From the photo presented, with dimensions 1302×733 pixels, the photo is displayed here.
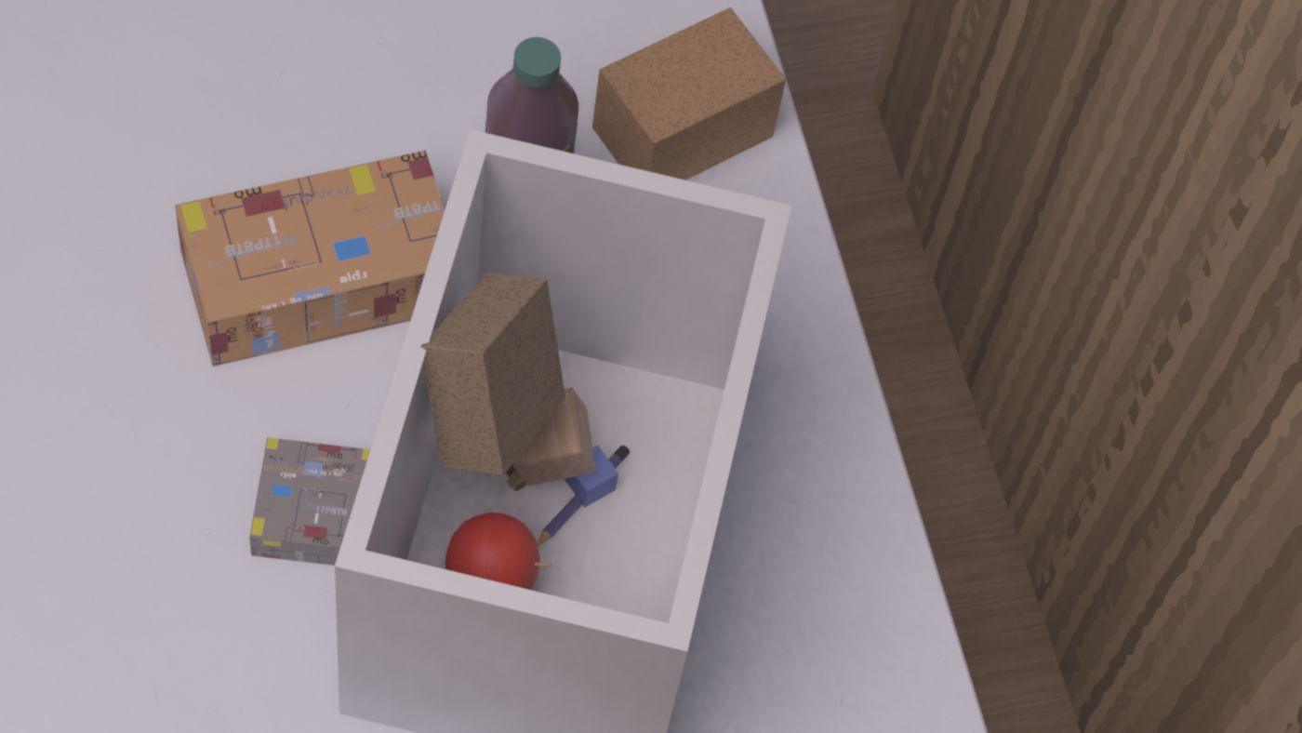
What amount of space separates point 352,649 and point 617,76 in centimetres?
47.0

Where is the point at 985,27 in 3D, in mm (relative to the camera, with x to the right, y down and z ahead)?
(317, -322, 2588)

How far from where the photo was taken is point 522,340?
1.61 meters

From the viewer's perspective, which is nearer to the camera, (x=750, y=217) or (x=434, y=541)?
(x=750, y=217)

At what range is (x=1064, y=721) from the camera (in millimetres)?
2652

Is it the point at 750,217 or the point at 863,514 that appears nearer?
the point at 750,217

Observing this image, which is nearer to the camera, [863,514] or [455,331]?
[455,331]

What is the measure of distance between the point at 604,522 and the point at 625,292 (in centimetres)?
15.1

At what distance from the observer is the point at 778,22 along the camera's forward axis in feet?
9.93

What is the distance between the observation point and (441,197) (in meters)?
1.89

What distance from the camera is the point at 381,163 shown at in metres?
1.82

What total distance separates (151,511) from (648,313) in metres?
0.34

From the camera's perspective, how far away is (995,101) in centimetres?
259.4

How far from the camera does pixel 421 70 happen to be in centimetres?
193.4

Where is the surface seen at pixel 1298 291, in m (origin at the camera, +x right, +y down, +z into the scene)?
(0.475, -0.055, 1.997)

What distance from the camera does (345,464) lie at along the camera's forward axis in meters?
1.75

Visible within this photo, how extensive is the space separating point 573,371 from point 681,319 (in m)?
0.10
